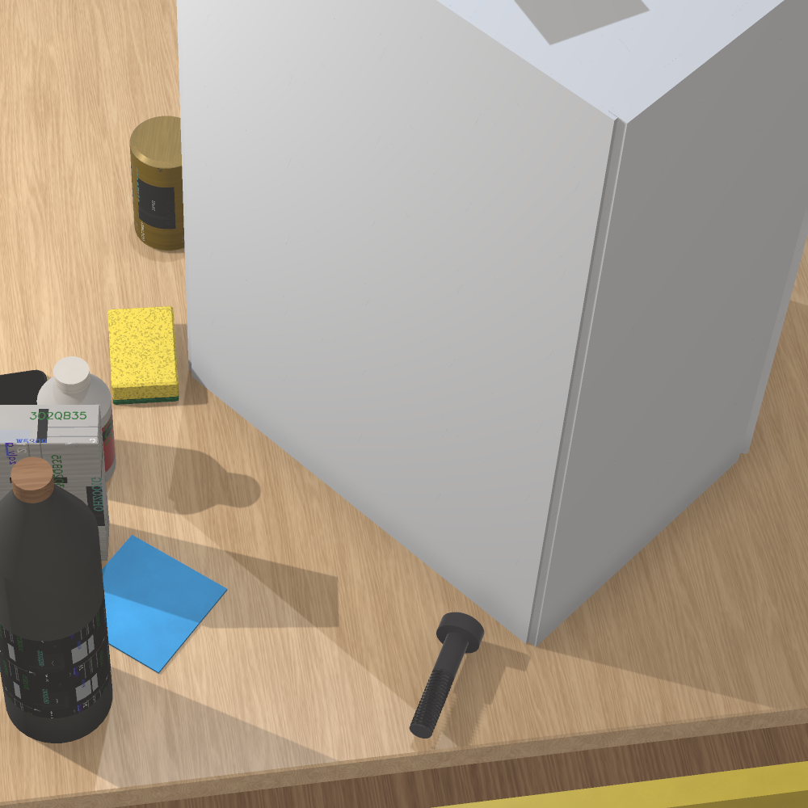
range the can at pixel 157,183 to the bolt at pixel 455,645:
0.53 m
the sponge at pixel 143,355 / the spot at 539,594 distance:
0.44 m
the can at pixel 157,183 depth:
2.20 m
